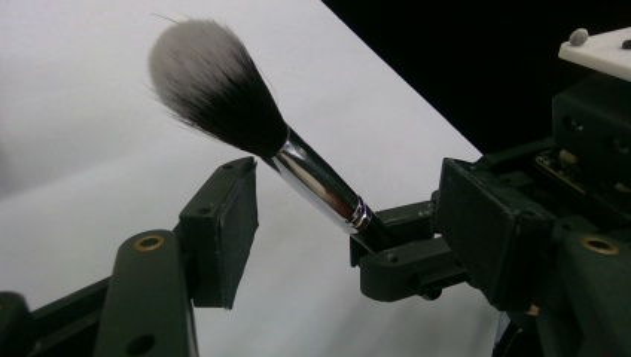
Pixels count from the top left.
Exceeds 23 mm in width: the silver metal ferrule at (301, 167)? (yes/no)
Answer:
no
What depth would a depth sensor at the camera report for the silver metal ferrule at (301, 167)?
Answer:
approx. 95 mm
